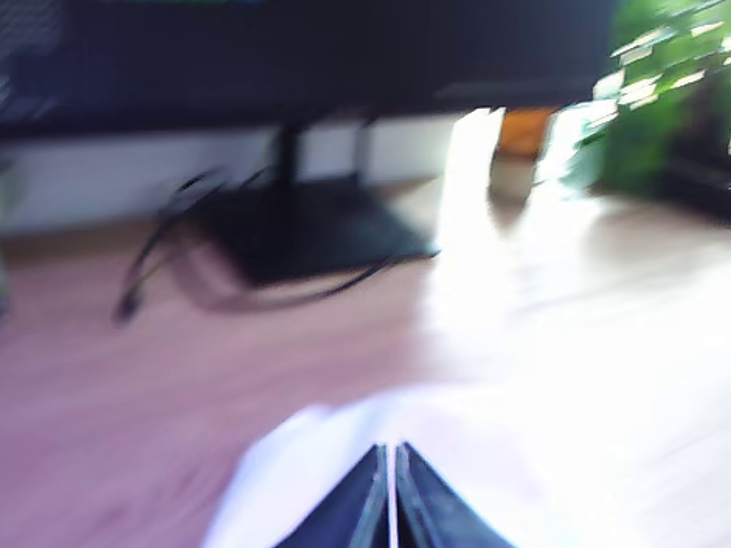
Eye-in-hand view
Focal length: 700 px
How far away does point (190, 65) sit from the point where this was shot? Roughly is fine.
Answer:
19in.
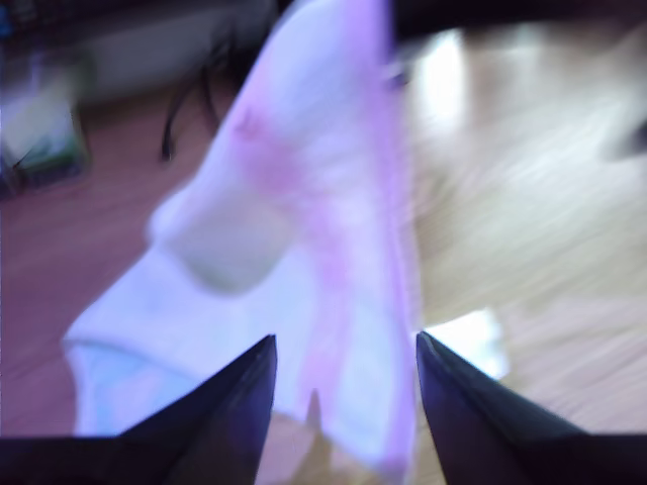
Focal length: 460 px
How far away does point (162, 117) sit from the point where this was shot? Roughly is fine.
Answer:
19in.
